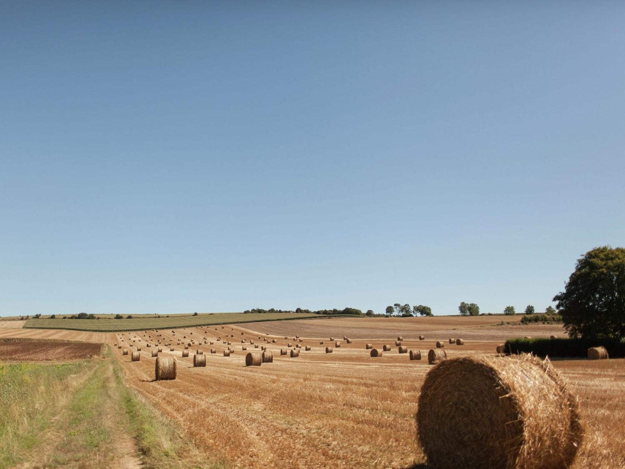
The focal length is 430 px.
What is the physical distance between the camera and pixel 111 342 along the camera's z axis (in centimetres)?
7506

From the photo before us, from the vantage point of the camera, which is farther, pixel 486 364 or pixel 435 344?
pixel 435 344

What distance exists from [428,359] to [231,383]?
1400 centimetres

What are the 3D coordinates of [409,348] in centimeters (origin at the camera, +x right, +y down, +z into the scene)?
(1029, 1212, 4519)

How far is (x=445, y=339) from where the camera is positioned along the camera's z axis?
57.2 m

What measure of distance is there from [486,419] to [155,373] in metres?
21.4

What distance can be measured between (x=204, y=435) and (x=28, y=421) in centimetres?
647

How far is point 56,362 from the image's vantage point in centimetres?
4244

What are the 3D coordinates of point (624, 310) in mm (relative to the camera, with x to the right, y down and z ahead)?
(23876, 5828, 32625)

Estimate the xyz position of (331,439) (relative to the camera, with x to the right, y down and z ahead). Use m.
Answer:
(0.43, 4.54, 9.45)

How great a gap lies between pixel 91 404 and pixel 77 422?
3.17m

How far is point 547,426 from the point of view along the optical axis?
7.19 meters

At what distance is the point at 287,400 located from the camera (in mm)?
14531

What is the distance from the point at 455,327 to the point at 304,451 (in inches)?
2955

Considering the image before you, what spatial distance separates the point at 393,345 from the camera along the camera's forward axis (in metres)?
53.1

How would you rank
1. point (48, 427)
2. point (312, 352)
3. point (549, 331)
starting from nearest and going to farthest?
point (48, 427) → point (312, 352) → point (549, 331)

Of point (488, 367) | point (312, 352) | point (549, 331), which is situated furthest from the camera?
point (549, 331)

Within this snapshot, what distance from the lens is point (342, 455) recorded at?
27.4 ft

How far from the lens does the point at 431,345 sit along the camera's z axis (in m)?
49.8

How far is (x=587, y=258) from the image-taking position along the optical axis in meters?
35.8

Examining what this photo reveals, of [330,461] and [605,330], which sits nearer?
[330,461]

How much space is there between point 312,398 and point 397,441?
599 cm
